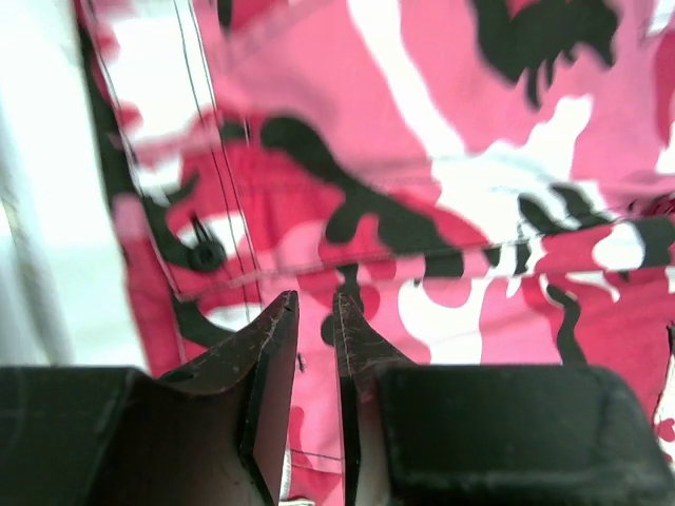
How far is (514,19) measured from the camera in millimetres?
247

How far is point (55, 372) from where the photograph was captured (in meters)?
0.036

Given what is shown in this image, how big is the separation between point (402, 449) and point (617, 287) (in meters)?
0.314

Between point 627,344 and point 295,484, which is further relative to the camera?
point 627,344

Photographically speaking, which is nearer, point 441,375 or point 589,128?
point 441,375

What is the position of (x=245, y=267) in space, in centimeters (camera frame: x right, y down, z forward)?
(-5.0, 0.4, 21.1)

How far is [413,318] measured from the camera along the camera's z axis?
244 mm

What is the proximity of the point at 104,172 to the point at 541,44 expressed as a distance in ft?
0.829

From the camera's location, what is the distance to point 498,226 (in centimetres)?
23.3

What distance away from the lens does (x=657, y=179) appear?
277 millimetres

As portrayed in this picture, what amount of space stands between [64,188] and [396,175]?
166mm

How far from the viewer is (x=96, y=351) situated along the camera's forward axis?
20.1cm

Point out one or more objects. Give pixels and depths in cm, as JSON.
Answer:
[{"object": "dark button", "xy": [204, 254], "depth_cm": 20.4}, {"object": "pink fabric", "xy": [423, 158], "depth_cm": 24.0}]

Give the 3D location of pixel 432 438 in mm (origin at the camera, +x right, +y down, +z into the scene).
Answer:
(7, 14, 34)

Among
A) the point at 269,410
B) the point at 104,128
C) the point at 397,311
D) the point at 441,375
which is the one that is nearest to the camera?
the point at 441,375

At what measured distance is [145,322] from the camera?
206 millimetres

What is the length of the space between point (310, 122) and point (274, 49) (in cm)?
3.9

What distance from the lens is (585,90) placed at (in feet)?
0.876
